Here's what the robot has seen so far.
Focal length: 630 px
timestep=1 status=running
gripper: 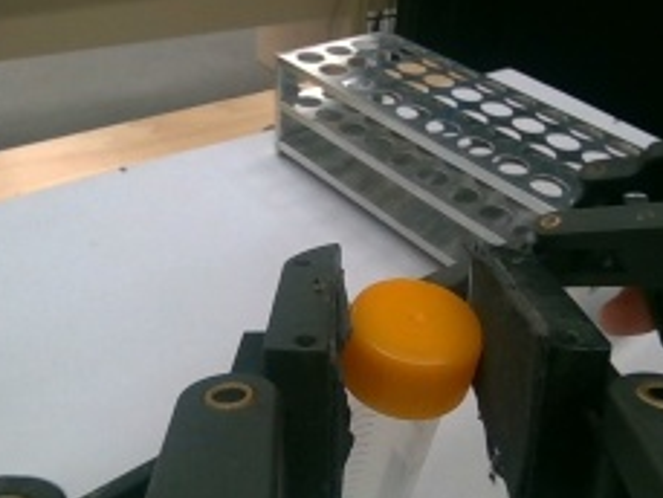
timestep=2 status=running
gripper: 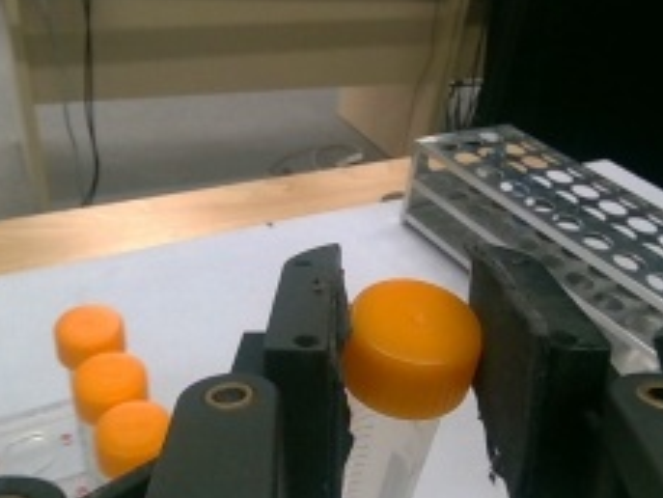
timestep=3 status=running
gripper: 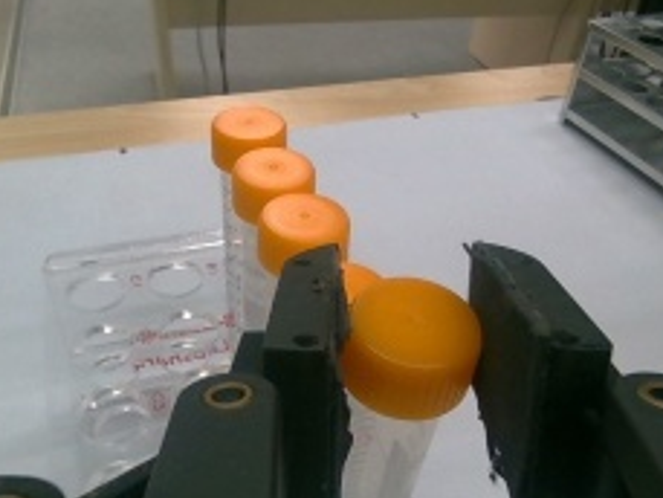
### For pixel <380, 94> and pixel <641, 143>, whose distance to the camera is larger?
The farther one is pixel <380, 94>.

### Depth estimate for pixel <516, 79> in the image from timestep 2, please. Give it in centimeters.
The depth is 149.7 centimeters.

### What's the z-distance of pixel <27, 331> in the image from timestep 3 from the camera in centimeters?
It's roughly 27.1 centimeters from the lens.

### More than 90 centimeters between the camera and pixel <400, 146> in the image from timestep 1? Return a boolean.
false

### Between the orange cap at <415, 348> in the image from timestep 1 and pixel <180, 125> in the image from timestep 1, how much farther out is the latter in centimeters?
Pixel <180, 125> in the image from timestep 1 is farther by 43.7 centimeters.

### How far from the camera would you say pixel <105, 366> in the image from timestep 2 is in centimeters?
It's roughly 18.1 centimeters from the lens.

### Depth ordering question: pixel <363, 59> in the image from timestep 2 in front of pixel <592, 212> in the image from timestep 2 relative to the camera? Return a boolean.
false

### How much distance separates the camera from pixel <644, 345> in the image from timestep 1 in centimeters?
Roughly 32.4 centimeters.

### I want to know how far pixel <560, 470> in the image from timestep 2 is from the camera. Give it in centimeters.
Roughly 7.9 centimeters.

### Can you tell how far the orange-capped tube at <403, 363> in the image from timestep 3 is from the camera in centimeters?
Somewhere near 8.9 centimeters.

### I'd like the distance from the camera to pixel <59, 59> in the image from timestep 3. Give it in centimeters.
Estimated at 217.6 centimeters.

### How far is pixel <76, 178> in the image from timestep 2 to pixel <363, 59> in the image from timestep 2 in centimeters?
About 87.6 centimeters.

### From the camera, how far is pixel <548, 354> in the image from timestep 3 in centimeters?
Its depth is about 7.5 centimeters.

